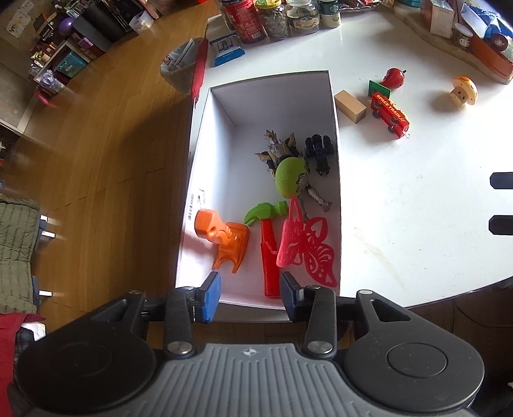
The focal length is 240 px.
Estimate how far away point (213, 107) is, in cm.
37.2
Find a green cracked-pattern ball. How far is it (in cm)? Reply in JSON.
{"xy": [291, 178], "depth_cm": 33.1}
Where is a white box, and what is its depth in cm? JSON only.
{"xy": [228, 181], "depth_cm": 43.3}
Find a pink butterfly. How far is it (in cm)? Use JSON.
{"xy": [300, 239], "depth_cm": 33.3}
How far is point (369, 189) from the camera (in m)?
0.351
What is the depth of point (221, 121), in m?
0.401
